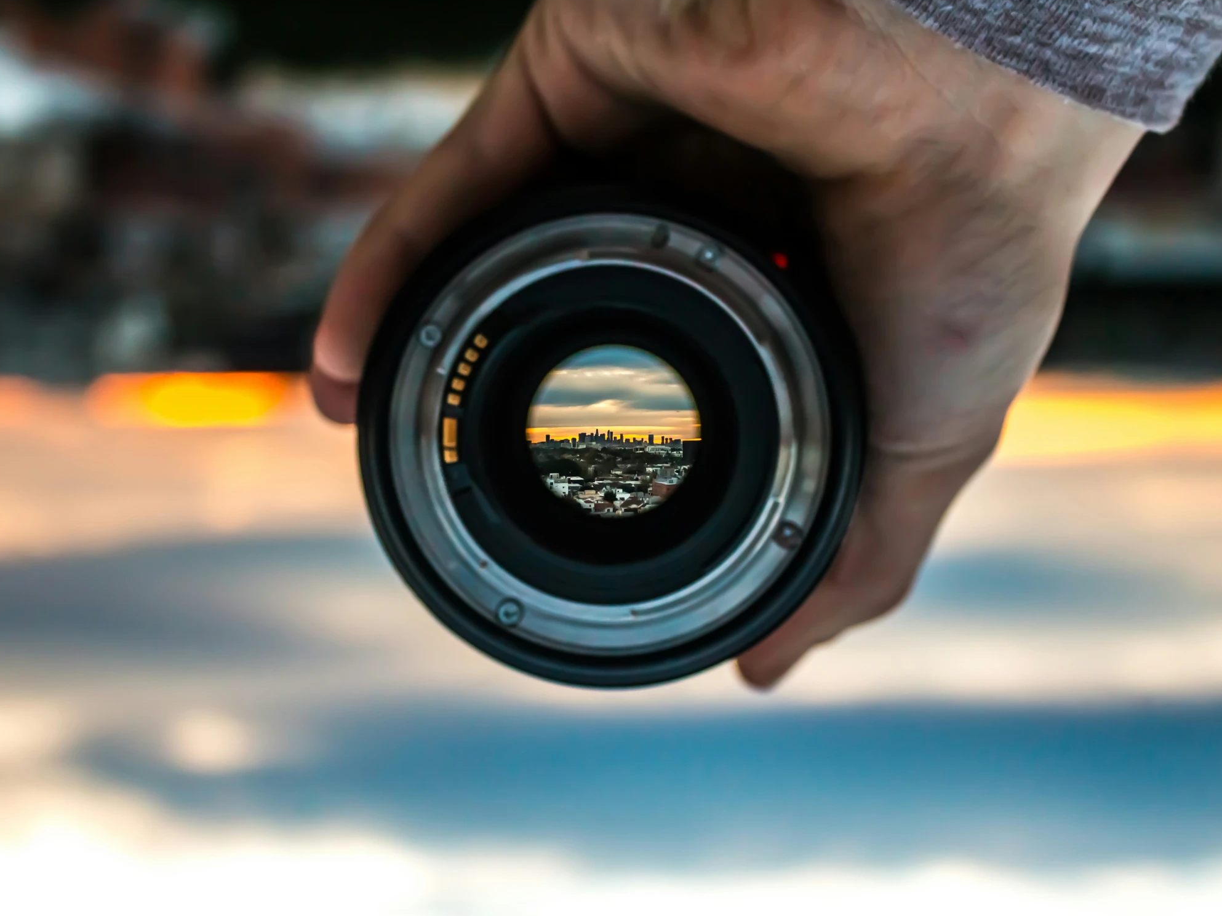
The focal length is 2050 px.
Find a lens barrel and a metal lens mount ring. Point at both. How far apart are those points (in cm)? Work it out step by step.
Lens barrel: pixel (498, 486), depth ≈ 30.5 cm
Metal lens mount ring: pixel (651, 261), depth ≈ 29.6 cm
Gap in the image plane ≈ 4.0 cm
Depth gap = 30.5 - 29.6 = 0.9 cm
Total distance = √(gap in the image plane² + depth gap²) = √(4.0² + 0.9²) = 4.1 cm
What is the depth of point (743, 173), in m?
0.317
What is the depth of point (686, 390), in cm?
30.7
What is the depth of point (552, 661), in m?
0.300
